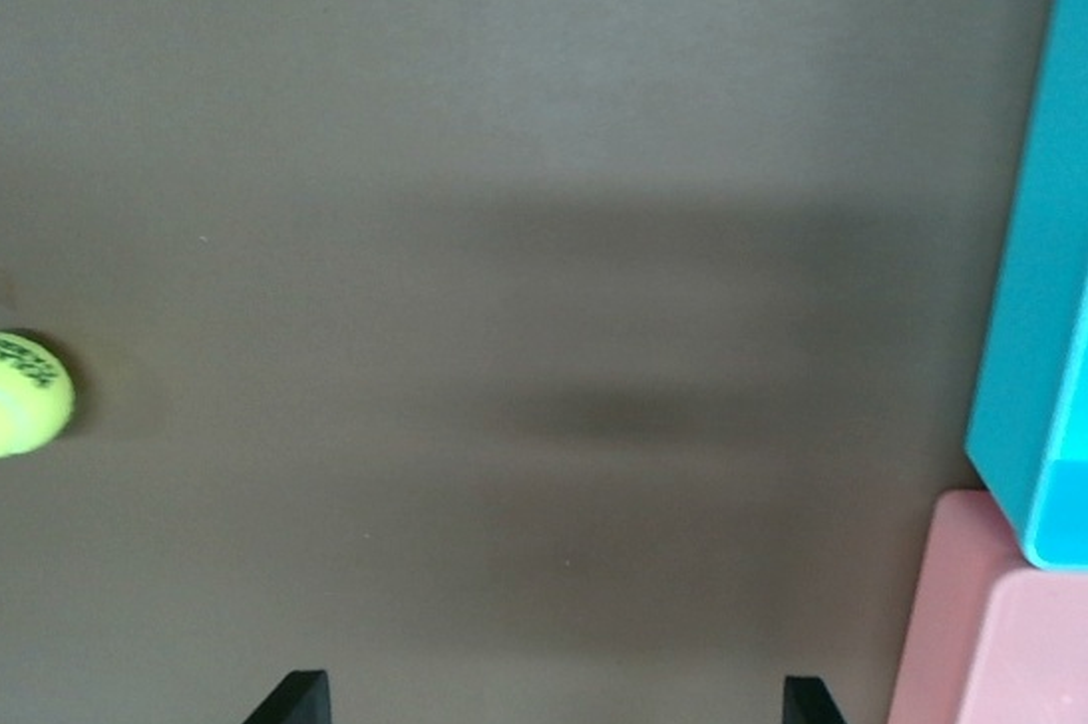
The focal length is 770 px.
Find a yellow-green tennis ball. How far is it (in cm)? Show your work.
Pixel: (24, 392)
Edge pixels: (24, 339), (24, 452)
Size in the image = 452 - 339 = 113 px
Real size ≈ 6.1 cm
Distance from the camera = focal length · real size / size in the image = 770 · 6.1 / 113 = 41.6 cm
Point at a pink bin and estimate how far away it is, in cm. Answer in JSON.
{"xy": [1085, 695], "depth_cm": 51.0}
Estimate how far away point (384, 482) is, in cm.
46.3
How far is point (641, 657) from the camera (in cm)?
50.8
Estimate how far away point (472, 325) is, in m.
0.424
